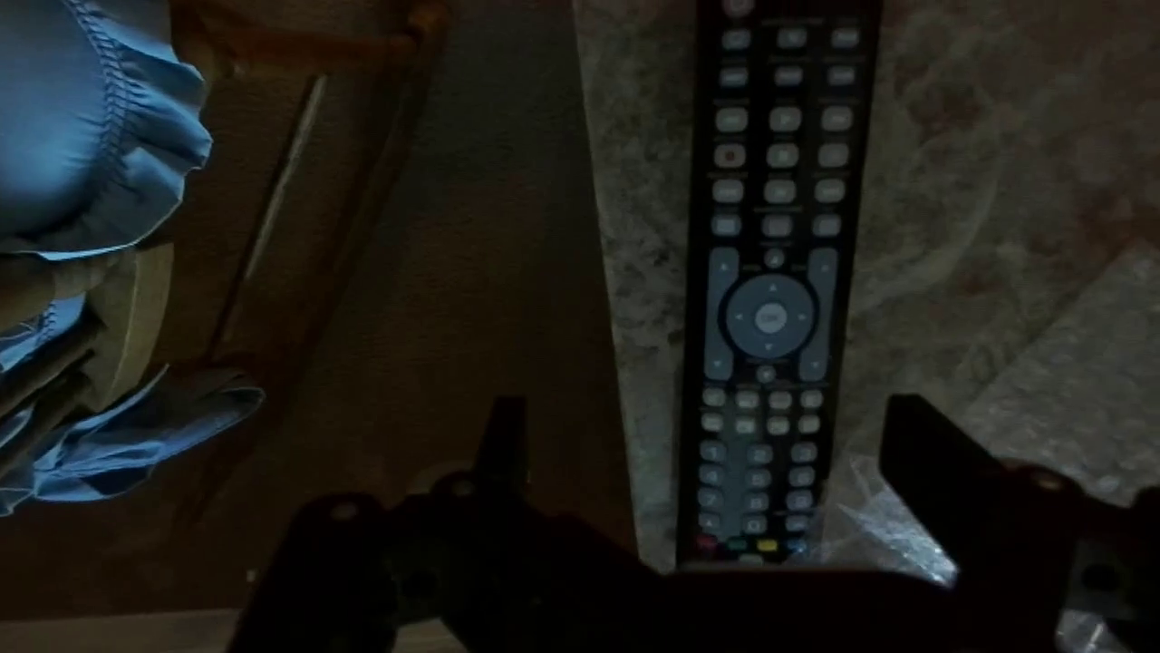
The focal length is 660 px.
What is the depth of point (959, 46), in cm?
19.9
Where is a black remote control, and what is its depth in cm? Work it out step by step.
Position in the image: (783, 48)
Endpoints: (688, 278), (849, 285)
Size in pixels = sqrt((849 - 688)^2 + (285 - 278)^2) = 161 px
True size ≈ 4.7 cm
Distance from the camera = focal length * true size / size in pixels = 660 * 4.7 / 161 = 19.3 cm
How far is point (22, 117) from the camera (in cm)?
32.8
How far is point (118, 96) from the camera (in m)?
0.343
